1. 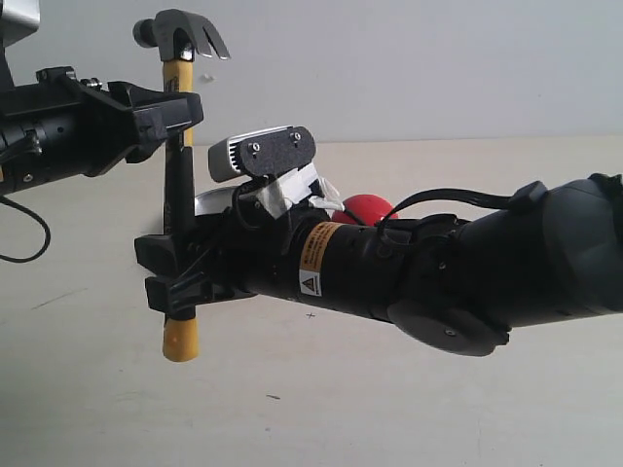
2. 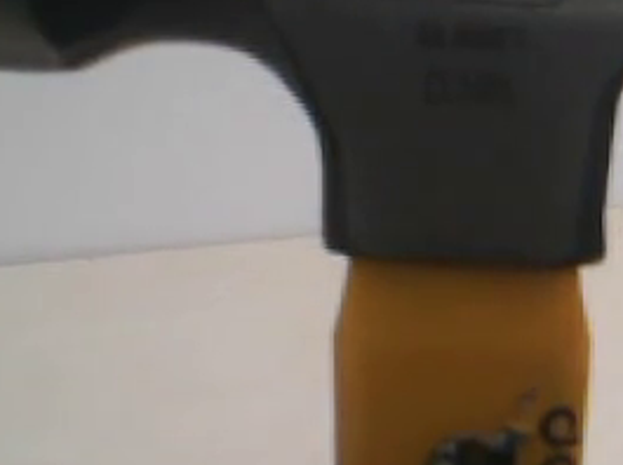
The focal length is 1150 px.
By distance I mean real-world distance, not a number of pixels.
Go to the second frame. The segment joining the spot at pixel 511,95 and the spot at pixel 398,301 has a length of 21 mm.
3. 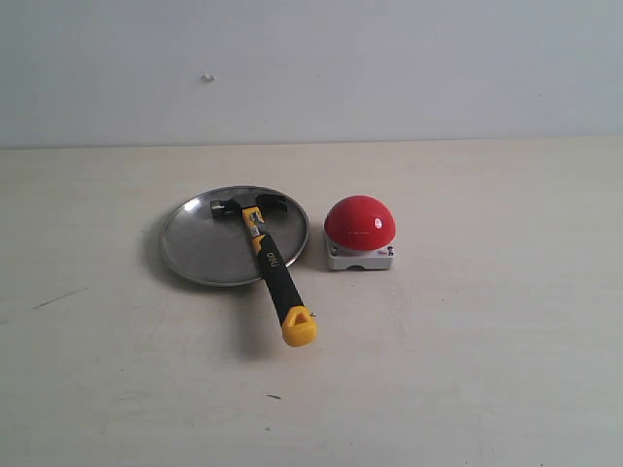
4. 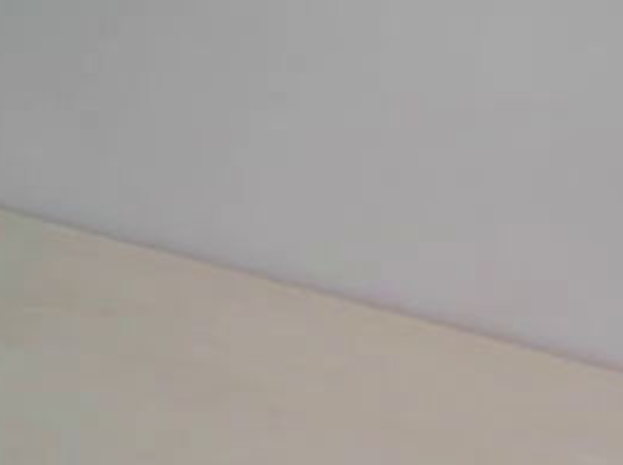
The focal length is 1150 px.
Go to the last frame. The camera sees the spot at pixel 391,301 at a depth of 709 mm.
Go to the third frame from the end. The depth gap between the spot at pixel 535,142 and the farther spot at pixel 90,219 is 503 mm.
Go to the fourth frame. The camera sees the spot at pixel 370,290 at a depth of 708 mm.
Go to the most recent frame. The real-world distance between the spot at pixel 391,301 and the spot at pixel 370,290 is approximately 15 mm.
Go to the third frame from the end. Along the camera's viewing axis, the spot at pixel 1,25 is 105 mm out.
